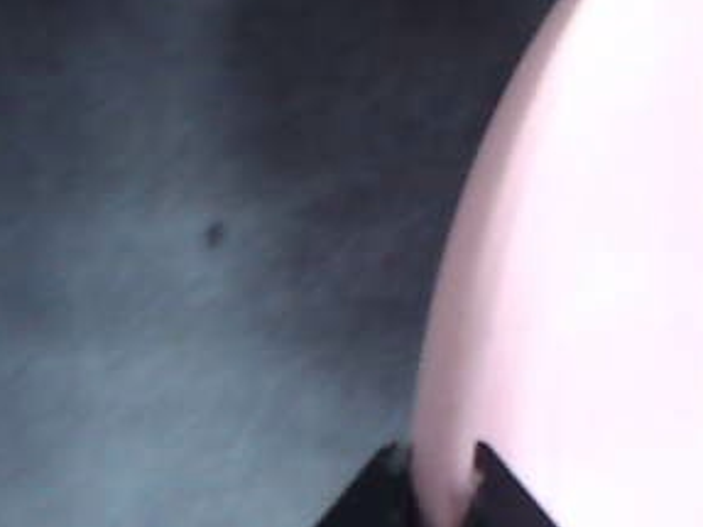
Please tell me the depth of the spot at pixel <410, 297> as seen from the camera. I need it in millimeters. 275mm
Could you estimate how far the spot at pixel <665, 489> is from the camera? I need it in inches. 6.0in
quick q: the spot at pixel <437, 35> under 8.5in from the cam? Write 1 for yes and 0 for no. 0
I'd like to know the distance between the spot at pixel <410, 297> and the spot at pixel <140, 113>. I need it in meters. 0.078m
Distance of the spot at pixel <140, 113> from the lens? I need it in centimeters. 24.8cm
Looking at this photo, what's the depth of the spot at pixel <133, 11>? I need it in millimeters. 247mm
